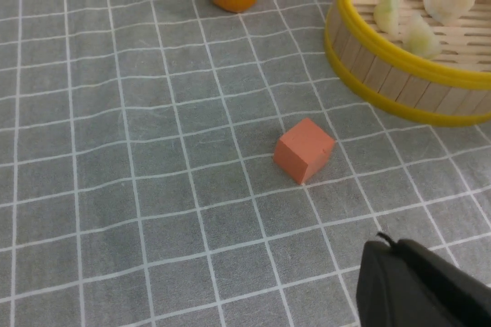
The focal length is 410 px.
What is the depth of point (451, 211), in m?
0.354
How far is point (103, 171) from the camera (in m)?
0.352
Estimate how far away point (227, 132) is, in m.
0.383
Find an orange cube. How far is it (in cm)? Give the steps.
Pixel: (303, 149)
Endpoints: (284, 170), (322, 130)
Apparent span = sqrt((322 - 284)^2 + (170 - 130)^2) = 55 px
Real span ≈ 4.7 cm
Depth = focal length * real span / apparent span = 410 * 4.7 / 55 = 35.0 cm
